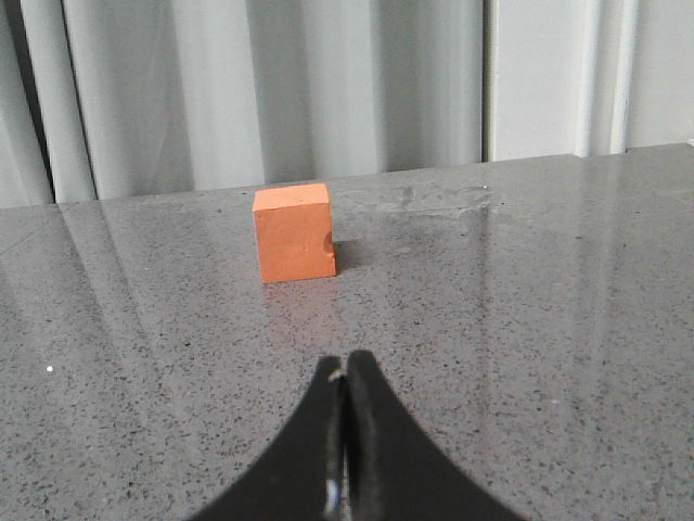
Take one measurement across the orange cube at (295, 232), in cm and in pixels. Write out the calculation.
Real size ≈ 5.5 cm
Edge pixels: (257, 236), (331, 229)
Apparent size = sqrt((331 - 257)^2 + (236 - 229)^2) = 74 px
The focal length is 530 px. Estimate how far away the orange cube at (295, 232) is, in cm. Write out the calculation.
Distance = focal length * real size / apparent size = 530 * 5.5 / 74 = 39.4 cm
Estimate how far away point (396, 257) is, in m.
0.425
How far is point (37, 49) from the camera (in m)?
0.662
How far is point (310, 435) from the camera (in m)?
0.081
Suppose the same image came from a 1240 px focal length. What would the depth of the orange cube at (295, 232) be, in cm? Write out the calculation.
Distance = focal length * real size / apparent size = 1240 * 5.5 / 74 = 92.2 cm
